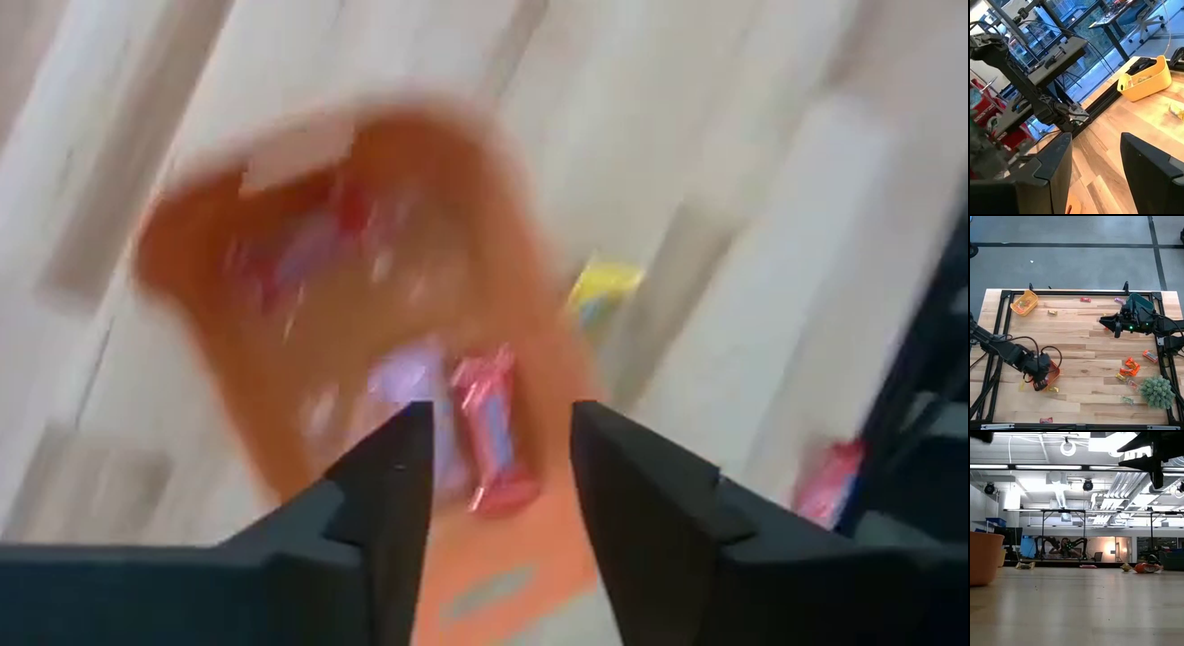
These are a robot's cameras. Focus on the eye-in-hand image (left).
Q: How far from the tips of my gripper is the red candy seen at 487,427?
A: 12.8 cm
